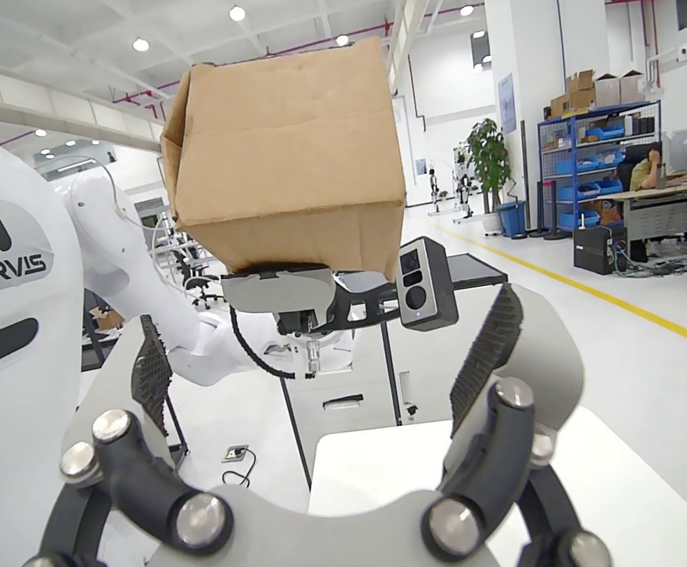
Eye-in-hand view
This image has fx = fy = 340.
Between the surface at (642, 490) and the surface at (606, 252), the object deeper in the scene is the surface at (606, 252).
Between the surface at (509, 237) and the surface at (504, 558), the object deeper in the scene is the surface at (509, 237).
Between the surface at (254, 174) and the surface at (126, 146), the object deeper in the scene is the surface at (126, 146).
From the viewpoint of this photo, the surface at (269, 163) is 117 mm away.
